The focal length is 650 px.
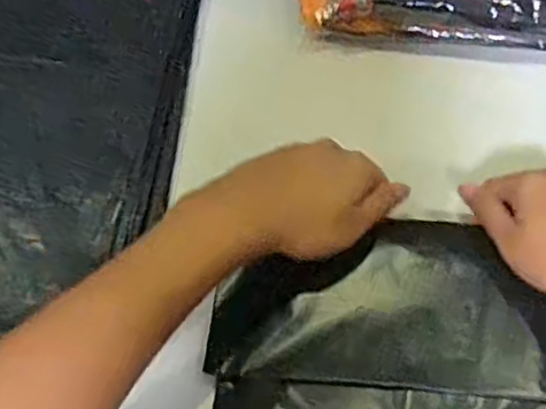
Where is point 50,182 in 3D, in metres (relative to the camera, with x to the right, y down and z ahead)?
(-0.162, -0.014, 0.534)

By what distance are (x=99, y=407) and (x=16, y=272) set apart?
169 mm

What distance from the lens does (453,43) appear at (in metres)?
0.548

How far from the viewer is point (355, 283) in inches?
17.90

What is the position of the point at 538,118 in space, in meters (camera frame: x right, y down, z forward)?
(0.248, -0.080, 0.582)

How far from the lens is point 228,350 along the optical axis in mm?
458

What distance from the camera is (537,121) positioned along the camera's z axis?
1.906 ft

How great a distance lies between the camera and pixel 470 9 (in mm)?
526

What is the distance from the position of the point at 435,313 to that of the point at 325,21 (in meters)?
0.255

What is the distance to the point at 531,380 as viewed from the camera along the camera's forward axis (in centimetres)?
41.2

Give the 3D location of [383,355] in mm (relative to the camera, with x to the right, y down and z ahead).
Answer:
(79, 107, 445)

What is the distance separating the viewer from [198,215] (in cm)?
38.9

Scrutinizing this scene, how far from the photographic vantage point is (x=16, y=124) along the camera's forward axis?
21.39 inches

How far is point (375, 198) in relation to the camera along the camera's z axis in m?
0.447
